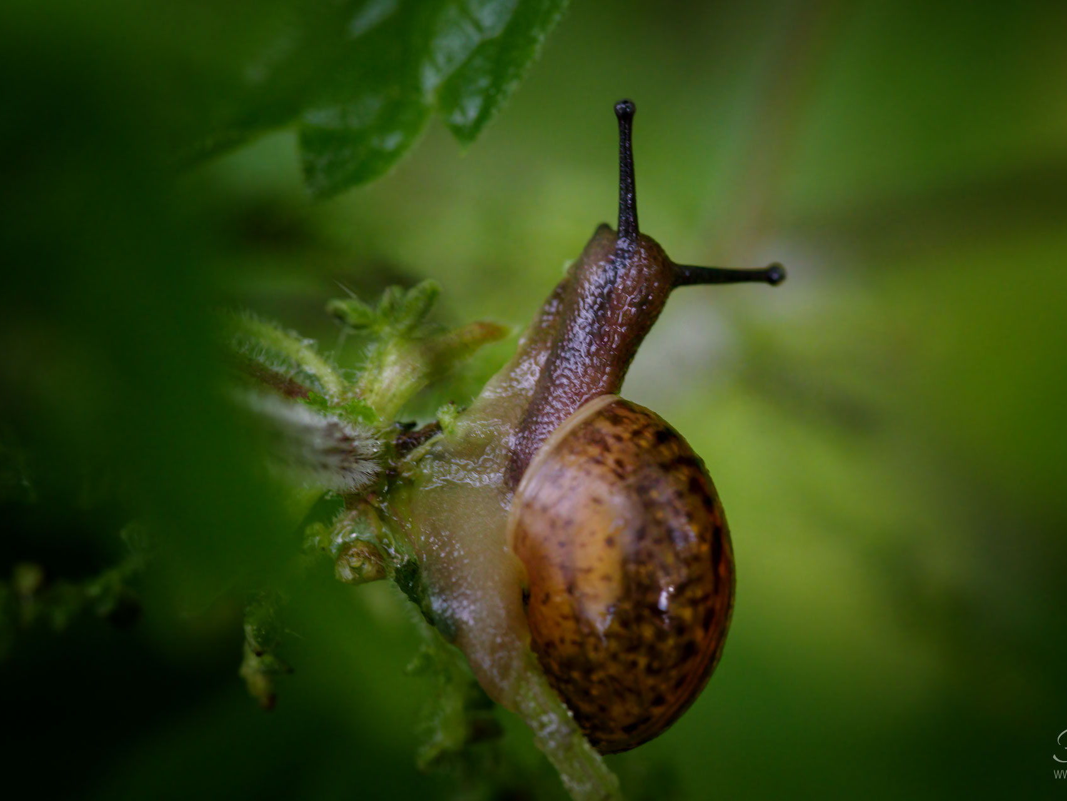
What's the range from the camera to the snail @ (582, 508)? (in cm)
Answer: 5.0
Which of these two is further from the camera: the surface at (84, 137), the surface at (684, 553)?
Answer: surface at (684, 553)
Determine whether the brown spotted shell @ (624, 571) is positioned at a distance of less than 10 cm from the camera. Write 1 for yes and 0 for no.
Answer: 1
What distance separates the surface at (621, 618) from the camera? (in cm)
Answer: 4.9
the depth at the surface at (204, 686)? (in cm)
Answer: 6.7
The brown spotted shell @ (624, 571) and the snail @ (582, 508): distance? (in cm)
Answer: 0.4
